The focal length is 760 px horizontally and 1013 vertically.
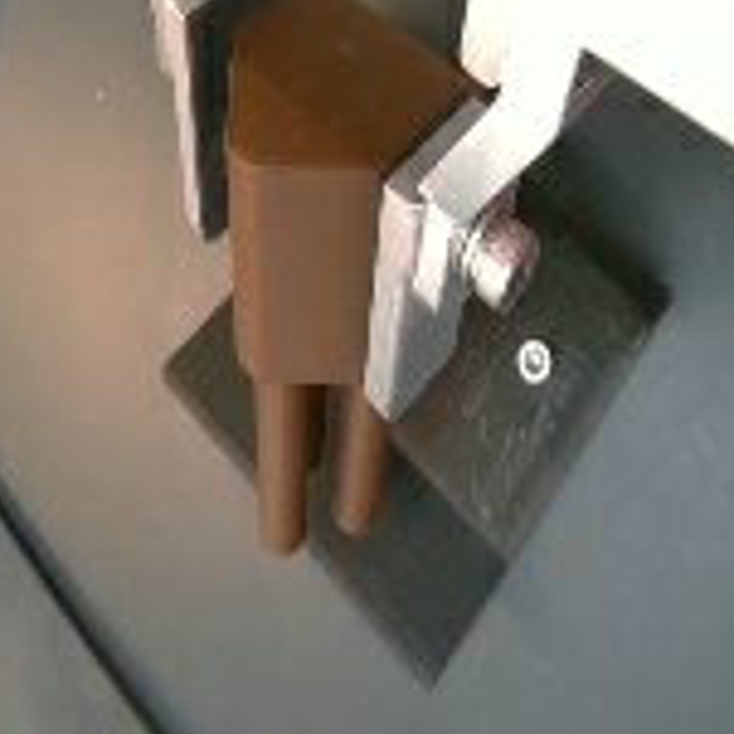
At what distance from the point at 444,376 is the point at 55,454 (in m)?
0.188

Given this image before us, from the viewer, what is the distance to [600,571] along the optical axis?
0.242 m

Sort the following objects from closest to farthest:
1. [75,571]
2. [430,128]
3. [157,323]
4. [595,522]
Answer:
[430,128]
[595,522]
[157,323]
[75,571]

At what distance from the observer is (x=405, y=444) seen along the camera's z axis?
25.5 centimetres

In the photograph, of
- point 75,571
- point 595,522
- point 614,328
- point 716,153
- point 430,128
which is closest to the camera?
point 430,128

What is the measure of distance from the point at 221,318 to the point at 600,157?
0.129 metres

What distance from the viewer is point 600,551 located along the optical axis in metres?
0.241

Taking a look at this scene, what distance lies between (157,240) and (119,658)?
142mm

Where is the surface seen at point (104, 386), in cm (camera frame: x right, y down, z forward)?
(-11.3, 0.6, 31.6)

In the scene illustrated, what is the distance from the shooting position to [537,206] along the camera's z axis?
20.1 cm

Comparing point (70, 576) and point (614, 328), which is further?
point (70, 576)

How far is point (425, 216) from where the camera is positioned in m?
0.106

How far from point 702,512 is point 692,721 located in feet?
0.159

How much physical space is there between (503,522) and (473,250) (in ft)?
0.486

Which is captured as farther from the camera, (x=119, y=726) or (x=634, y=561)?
(x=119, y=726)

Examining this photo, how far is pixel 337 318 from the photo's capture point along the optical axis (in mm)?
127

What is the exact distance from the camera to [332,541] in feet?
0.783

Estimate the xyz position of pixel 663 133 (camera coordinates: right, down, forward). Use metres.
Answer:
(0.082, -0.049, 0.226)

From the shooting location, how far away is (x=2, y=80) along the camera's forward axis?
325 mm

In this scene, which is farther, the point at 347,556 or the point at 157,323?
the point at 157,323

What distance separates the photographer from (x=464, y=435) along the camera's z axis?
0.814ft

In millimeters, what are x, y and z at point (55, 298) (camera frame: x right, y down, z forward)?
(-137, -23, 324)

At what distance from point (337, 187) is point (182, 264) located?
195 millimetres
